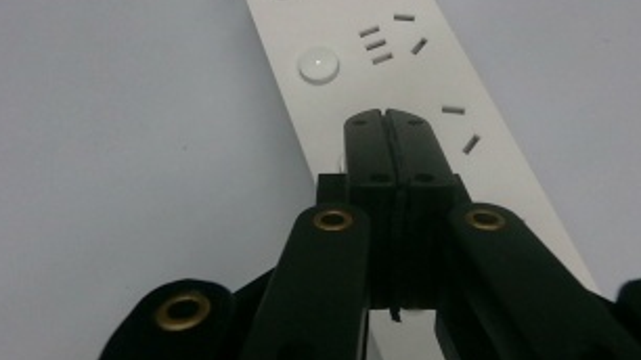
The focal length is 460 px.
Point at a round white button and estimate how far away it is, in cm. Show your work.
Pixel: (319, 59)
Endpoints: (305, 79), (332, 52)
Size in the image = √((332 − 305)² + (79 − 52)²) = 38 px
Actual size ≈ 1.4 cm
Distance from the camera = focal length × actual size / size in the image = 460 × 1.4 / 38 = 16.9 cm
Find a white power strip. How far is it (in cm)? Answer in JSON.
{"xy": [365, 53], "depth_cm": 17.0}
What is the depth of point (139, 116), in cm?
20.1
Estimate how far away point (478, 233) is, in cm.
7.1
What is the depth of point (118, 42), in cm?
21.6
